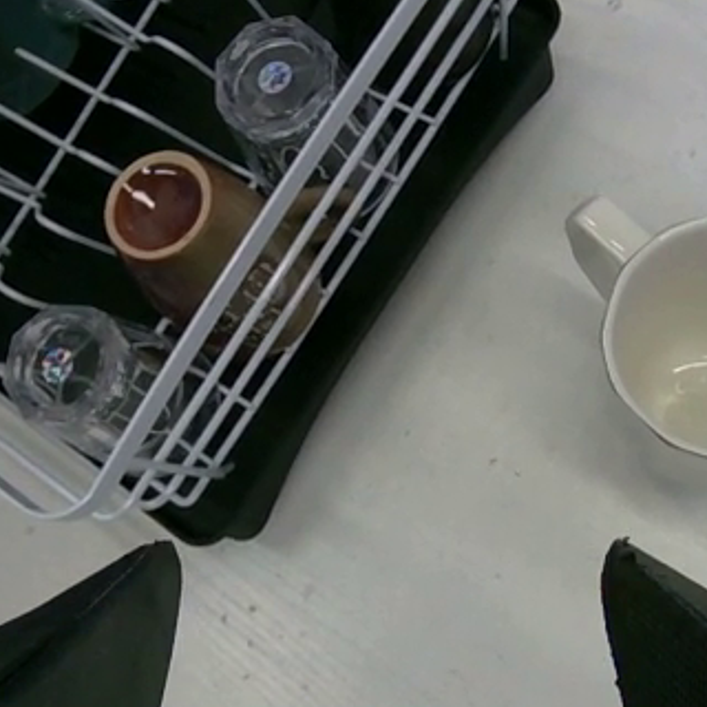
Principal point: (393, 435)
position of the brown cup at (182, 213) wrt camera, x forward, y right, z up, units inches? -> (11.7, -2.8, 3.0)
